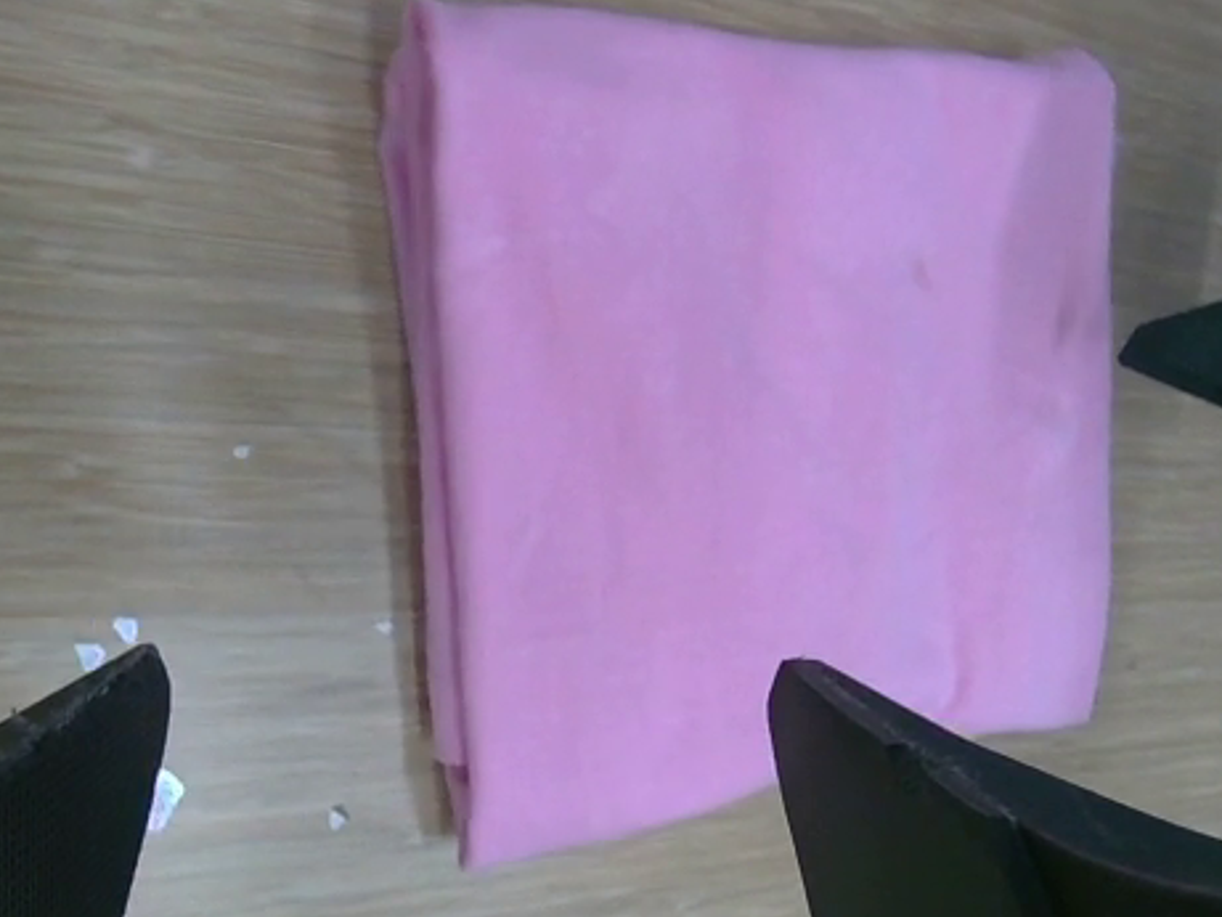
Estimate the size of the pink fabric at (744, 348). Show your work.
Real size ≈ 20.6 cm
Edge pixels: (739, 796), (748, 39)
Apparent size = √((748 - 739)² + (796 - 39)²) = 757 px
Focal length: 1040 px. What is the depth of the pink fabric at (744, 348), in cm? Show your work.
Distance = focal length × real size / apparent size = 1040 × 20.6 / 757 = 28.3 cm
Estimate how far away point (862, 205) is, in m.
0.287
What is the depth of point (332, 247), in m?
0.260
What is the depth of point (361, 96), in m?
0.258
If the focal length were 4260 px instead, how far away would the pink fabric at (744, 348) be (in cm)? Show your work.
Distance = focal length × real size / apparent size = 4260 × 20.6 / 757 = 115.9 cm
